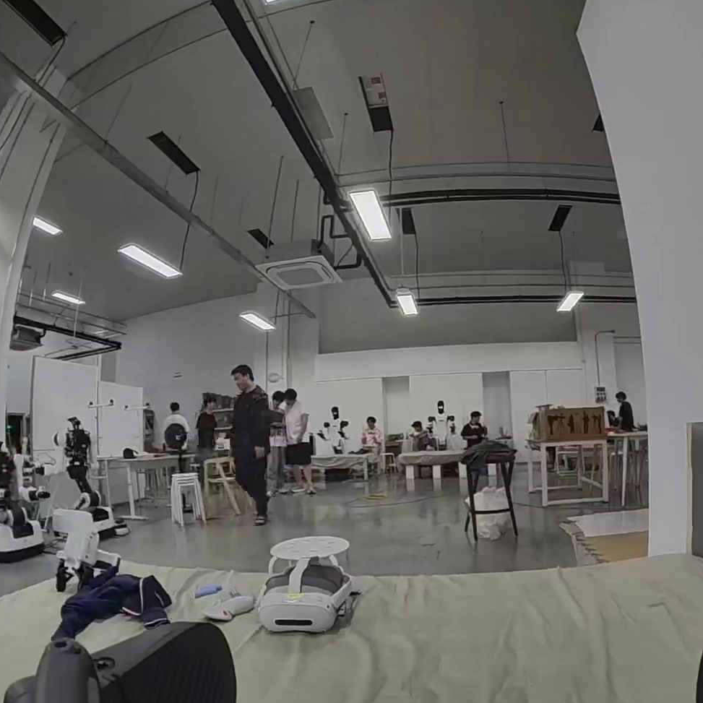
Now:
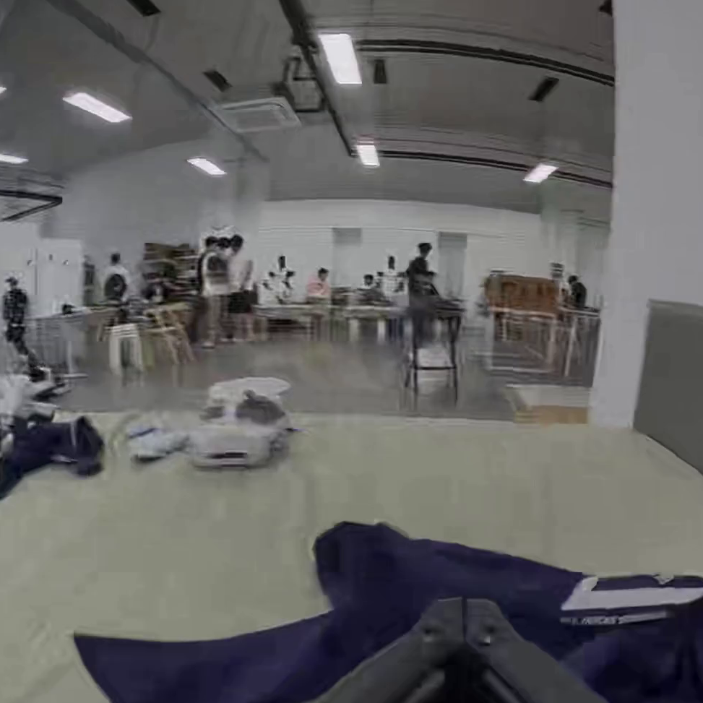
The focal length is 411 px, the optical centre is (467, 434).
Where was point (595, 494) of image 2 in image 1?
[656, 636]
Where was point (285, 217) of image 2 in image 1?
[334, 370]
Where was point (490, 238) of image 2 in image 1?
[532, 372]
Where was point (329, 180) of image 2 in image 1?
[373, 332]
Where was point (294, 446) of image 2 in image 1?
[359, 610]
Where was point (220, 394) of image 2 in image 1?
[283, 553]
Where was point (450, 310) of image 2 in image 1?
[502, 452]
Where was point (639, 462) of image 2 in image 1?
[699, 592]
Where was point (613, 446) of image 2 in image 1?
[672, 579]
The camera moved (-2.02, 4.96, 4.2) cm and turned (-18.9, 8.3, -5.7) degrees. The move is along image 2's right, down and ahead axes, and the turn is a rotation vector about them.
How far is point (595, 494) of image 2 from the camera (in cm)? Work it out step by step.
Match in image 1: (656, 636)
Lens distortion: too large to triangulate
Estimated depth ≈ 71.9 cm
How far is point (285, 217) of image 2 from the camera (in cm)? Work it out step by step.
Match in image 1: (334, 370)
Lens distortion: too large to triangulate
Estimated depth ≈ 616.0 cm
